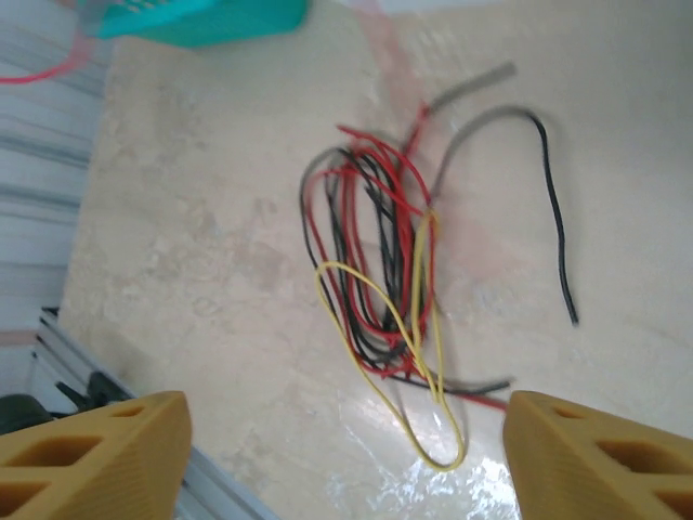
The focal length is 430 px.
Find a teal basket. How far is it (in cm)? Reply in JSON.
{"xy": [135, 22], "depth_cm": 36.1}
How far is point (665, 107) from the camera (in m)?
0.224
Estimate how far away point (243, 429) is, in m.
0.391
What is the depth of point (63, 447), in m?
0.073
